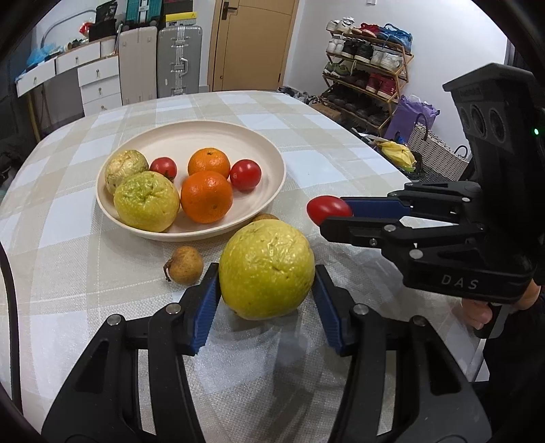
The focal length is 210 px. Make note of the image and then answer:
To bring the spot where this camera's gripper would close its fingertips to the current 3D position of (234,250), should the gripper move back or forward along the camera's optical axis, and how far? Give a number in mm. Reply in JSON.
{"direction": "back", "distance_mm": 23}

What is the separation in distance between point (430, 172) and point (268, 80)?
282.3 centimetres

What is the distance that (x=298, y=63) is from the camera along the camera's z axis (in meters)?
2.539

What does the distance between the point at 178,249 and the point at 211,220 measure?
0.155 ft

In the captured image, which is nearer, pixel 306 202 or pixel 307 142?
pixel 306 202

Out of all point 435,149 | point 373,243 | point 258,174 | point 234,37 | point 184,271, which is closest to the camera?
point 373,243

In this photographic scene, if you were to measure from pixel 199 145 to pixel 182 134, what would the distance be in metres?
0.042

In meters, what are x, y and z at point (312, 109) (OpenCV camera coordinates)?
(0.133, -0.309, 0.556)

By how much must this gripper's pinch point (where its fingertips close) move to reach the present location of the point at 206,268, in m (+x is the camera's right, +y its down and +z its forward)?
(-0.052, 0.011, 0.040)

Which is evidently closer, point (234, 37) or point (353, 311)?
point (353, 311)

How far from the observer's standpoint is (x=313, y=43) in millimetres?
2107

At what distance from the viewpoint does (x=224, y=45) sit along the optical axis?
6.866 ft

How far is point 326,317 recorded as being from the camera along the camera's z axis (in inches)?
3.28

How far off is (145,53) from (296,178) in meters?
2.434

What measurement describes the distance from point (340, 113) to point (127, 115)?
5.917 feet

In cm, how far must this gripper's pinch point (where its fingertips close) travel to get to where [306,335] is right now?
6.8

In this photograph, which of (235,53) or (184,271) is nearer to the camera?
(184,271)

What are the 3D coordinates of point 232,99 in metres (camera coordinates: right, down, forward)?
(-0.095, -0.313, 0.508)

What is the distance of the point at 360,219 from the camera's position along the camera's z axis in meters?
0.124

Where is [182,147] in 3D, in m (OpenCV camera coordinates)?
(-0.132, -0.103, 0.295)

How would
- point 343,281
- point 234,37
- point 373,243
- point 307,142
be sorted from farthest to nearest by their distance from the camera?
point 234,37
point 307,142
point 343,281
point 373,243

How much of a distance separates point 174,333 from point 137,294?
10.8 centimetres

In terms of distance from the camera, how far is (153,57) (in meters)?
1.544

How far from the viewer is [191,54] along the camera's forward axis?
1733 mm

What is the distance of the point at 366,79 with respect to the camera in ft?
4.600

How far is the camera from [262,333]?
0.139m

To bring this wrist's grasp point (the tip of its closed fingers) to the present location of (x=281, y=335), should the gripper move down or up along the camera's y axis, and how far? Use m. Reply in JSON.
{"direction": "down", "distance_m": 0.057}
